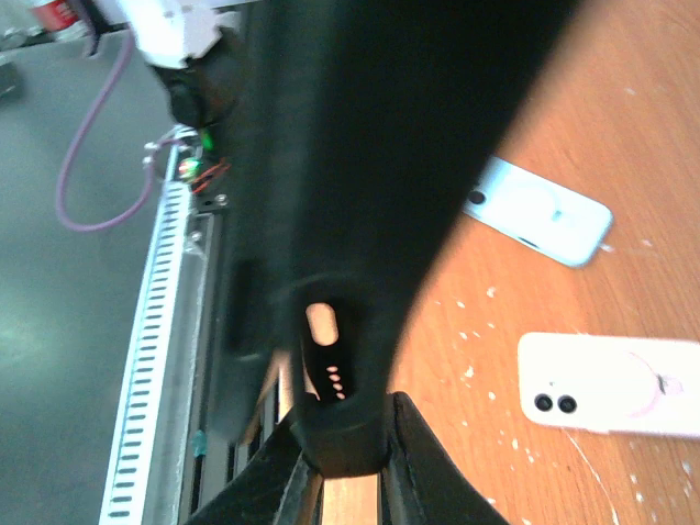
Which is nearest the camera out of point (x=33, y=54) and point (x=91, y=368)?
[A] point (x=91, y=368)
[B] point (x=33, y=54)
A
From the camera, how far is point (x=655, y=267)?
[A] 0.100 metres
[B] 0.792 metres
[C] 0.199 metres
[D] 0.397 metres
D
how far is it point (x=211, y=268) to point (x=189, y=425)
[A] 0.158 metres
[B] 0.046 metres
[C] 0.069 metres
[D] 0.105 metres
A
